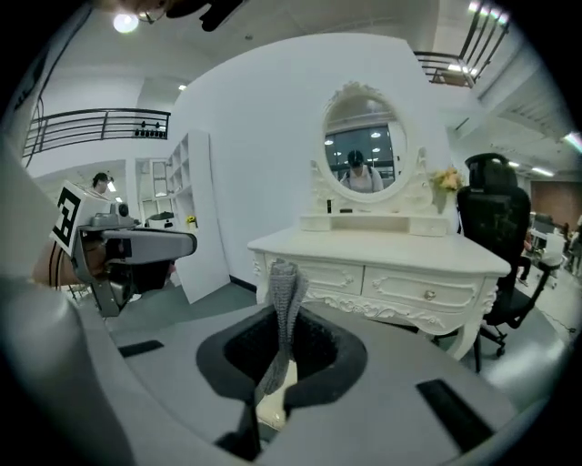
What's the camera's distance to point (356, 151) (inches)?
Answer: approximately 25.8in
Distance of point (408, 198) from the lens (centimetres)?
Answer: approximately 53.8cm
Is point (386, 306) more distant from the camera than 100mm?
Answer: yes
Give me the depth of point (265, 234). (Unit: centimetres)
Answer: approximately 113.7cm
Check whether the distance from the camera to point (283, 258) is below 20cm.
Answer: no
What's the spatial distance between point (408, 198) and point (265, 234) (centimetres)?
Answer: approximately 100.6cm
